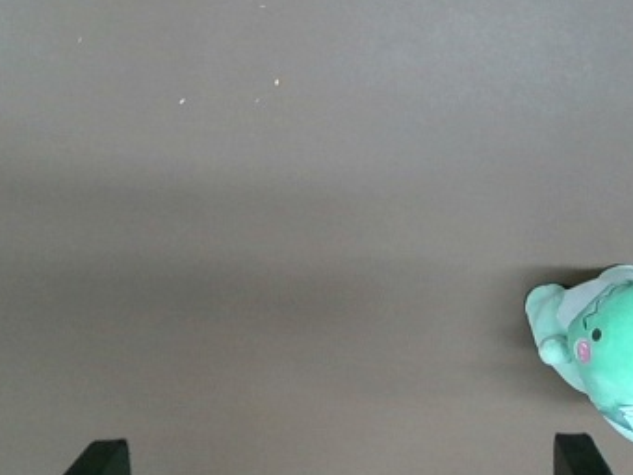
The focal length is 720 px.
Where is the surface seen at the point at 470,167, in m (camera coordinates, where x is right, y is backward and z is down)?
(0.131, -0.597, -0.059)

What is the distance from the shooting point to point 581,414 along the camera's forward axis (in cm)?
63.1

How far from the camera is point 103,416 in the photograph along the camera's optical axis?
675 mm

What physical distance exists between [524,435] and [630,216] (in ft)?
0.711

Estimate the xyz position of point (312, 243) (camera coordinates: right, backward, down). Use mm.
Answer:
(-2, -624, 5)

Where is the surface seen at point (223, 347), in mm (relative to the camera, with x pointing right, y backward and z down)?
(-80, -651, 96)

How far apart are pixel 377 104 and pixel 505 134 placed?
0.111 metres

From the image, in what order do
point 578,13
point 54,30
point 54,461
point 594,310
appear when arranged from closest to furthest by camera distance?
point 594,310
point 578,13
point 54,30
point 54,461

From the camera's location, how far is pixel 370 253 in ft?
2.035

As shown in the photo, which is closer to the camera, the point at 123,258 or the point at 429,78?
the point at 429,78

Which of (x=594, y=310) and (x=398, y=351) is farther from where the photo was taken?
(x=398, y=351)

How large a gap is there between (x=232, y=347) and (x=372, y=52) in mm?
283

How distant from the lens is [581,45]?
22.34 inches

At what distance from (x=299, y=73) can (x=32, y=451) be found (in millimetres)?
418

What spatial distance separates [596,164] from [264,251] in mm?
293

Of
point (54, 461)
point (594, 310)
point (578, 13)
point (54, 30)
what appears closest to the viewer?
point (594, 310)

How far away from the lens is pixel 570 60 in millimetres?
571

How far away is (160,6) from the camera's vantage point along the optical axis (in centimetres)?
59.7

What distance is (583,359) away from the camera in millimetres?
471

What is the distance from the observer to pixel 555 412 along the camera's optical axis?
633 millimetres

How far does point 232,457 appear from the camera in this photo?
671mm

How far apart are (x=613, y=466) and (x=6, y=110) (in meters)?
0.616

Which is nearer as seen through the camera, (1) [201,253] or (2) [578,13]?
(2) [578,13]
